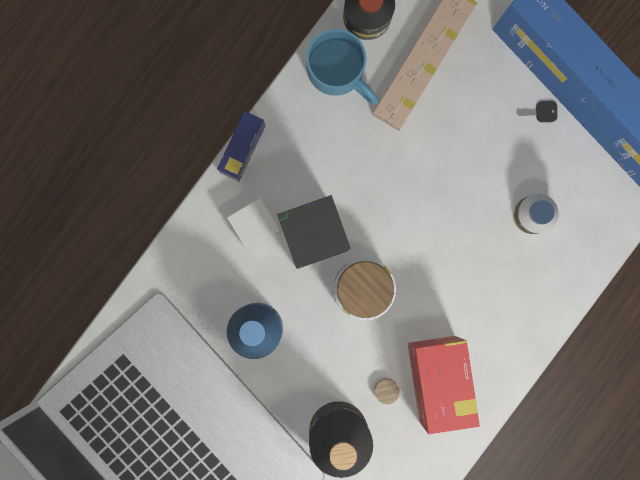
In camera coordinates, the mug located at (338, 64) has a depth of 6.8 feet.
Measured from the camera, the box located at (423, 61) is 6.7 feet away.
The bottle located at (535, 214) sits 6.5 feet from the camera.
